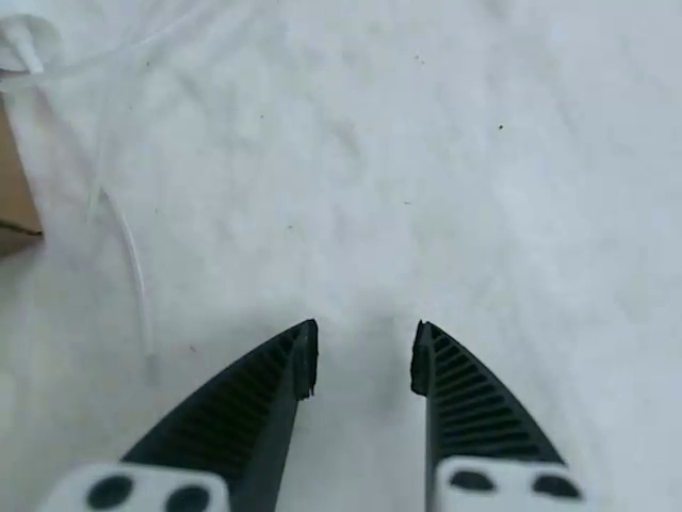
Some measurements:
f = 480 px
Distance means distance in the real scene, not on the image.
(1) If I drew a straight line from the spot at column 239, row 60 to the spot at column 176, row 128, how long would it be?
Solution: Roughly 3.9 centimetres.
(2) What's the distance to the spot at column 239, row 60 from the camera position?
Solution: Roughly 20.1 centimetres.
(3) Where along the depth axis is the spot at column 242, row 214, counting from the camera?
Solution: Roughly 19.2 centimetres.
(4) Range to the spot at column 348, row 203?
Solution: Roughly 19.5 centimetres.
(5) Distance of the spot at column 242, row 214 relative to the spot at column 633, row 172?
Solution: Roughly 16.2 centimetres.
(6) What depth would a depth sensor at the camera report for the spot at column 33, row 139?
Solution: Roughly 19.2 centimetres.
